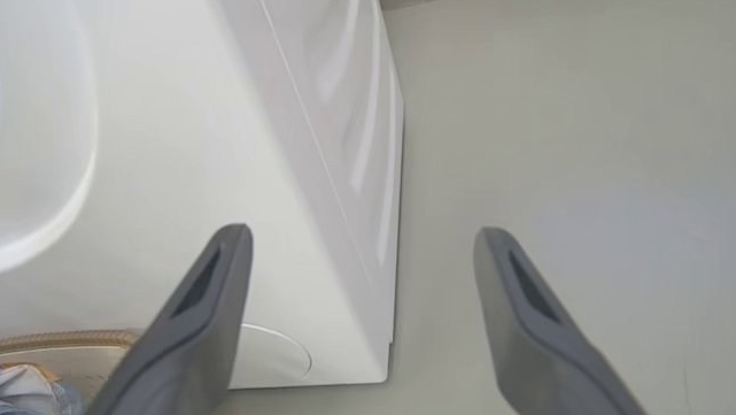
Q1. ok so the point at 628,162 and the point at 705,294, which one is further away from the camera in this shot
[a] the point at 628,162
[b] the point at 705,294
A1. a

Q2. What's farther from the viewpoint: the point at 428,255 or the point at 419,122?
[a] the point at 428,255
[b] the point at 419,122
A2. b

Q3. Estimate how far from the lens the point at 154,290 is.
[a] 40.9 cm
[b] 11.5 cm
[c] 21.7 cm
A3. a

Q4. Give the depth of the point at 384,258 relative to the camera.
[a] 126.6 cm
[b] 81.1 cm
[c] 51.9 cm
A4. c

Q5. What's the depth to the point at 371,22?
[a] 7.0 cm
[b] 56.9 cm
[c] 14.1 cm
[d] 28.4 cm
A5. b

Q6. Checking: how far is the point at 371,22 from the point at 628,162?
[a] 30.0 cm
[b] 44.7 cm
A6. a

